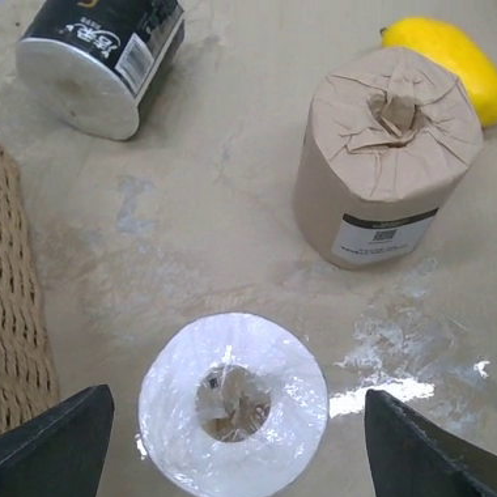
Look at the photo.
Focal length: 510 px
[request] To push the tan roll off the nearer of the photo's left and right edges, which side of it do I poke, right or left?
[reply] Left
[request] In the camera's view, which direction should the gripper travel to get farther from the tan roll, left or right?
[reply] Left
